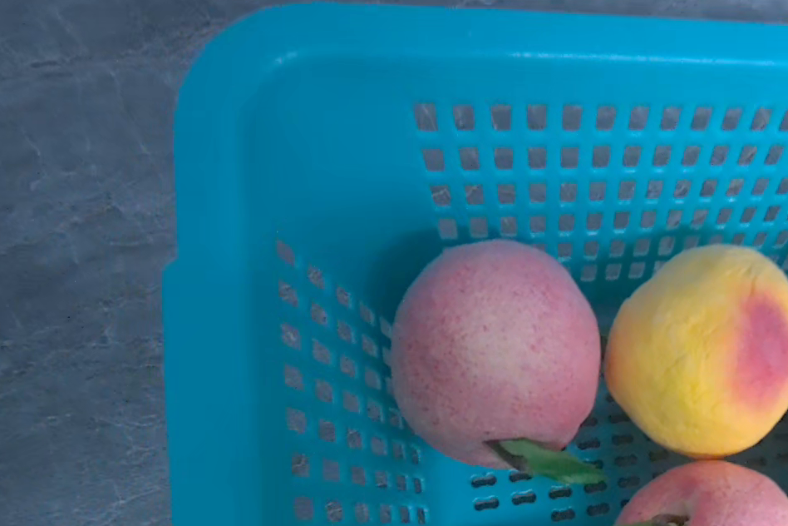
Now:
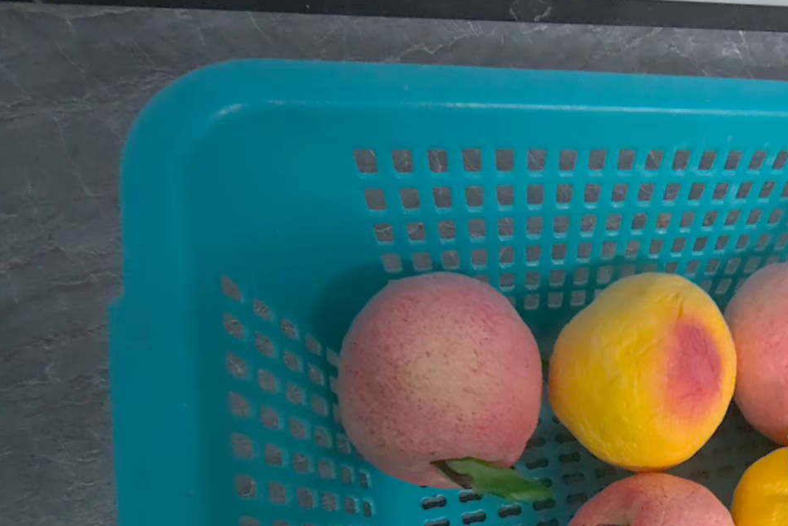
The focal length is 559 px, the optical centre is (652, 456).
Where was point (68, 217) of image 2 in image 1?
[125, 176]
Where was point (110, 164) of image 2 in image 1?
[165, 121]
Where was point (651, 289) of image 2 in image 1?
[719, 263]
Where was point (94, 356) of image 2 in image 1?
[150, 319]
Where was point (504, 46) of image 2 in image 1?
out of view
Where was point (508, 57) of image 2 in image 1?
[568, 8]
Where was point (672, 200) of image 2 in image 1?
[747, 165]
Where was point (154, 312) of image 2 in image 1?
[208, 278]
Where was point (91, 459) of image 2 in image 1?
[148, 424]
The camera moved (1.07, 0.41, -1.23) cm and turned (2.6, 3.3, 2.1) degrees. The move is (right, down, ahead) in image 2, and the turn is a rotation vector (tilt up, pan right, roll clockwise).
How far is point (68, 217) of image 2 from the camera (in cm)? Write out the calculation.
In image 1: (125, 176)
Lens distortion: small, but non-square pixels can throw off triangulation
Estimated depth ≈ 22.7 cm
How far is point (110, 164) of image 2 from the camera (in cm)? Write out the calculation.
In image 1: (165, 121)
Lens distortion: small, but non-square pixels can throw off triangulation
Estimated depth ≈ 23.5 cm
